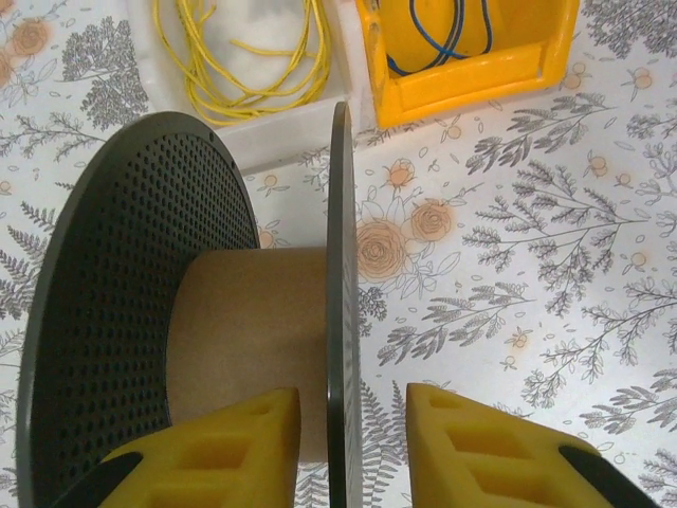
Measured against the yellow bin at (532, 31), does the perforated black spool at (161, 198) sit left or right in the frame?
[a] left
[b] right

[a] left

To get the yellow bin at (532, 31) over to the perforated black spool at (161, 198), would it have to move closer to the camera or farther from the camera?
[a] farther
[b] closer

[b] closer

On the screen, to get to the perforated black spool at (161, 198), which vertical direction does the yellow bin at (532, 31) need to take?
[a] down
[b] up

[a] down

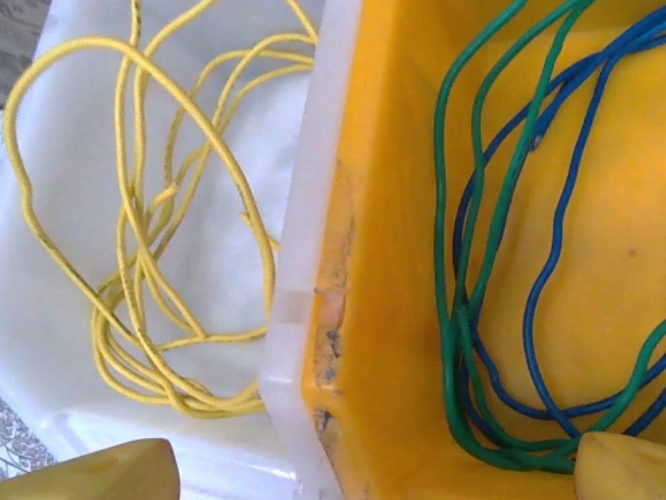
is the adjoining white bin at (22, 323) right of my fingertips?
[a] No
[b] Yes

[a] No

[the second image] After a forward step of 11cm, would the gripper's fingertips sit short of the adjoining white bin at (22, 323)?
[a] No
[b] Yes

[a] No

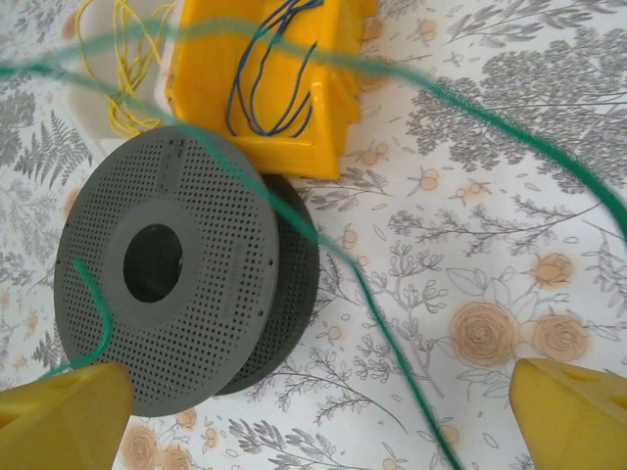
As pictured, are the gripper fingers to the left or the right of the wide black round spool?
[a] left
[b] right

[b] right

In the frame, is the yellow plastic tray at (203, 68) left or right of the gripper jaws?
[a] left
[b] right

[a] left

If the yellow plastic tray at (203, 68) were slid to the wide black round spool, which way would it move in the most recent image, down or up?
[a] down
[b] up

[a] down

